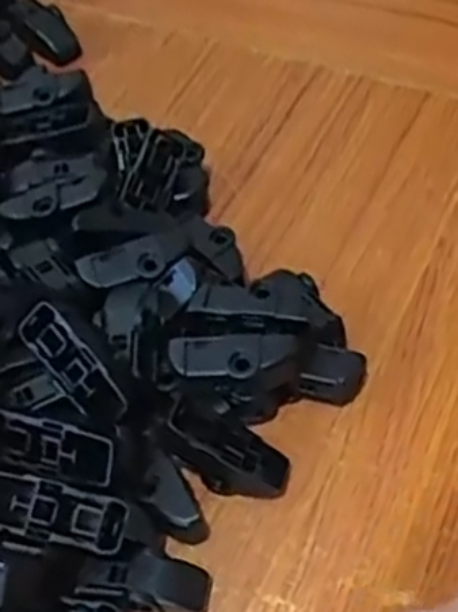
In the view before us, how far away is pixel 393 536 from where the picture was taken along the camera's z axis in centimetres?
30.7

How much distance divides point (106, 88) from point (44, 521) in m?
0.258

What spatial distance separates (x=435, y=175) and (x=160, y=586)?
0.229 metres

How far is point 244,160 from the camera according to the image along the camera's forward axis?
43.3cm

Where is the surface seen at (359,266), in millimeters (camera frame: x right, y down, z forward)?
(56, -16, 385)

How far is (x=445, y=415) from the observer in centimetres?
33.5

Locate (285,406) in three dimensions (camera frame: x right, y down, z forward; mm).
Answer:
(22, 39, 347)

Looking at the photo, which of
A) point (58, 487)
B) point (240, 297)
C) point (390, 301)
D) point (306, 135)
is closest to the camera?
point (58, 487)

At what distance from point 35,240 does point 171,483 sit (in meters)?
0.117

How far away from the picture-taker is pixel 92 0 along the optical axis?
1.724ft

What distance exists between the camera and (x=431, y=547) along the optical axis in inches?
11.93

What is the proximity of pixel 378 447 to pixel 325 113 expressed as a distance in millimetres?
186

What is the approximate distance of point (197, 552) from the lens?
0.312 metres

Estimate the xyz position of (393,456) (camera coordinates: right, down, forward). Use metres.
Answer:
(0.061, 0.056, 0.327)

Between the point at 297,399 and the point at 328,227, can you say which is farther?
the point at 328,227

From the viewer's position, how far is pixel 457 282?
37.6cm

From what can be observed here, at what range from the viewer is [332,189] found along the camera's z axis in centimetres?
41.5

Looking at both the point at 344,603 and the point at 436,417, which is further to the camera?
the point at 436,417

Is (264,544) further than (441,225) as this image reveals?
No

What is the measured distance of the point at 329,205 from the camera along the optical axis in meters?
0.409

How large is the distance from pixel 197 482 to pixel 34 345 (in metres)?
0.075

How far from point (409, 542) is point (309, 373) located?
7.2 centimetres

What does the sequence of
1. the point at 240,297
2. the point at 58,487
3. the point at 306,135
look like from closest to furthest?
1. the point at 58,487
2. the point at 240,297
3. the point at 306,135
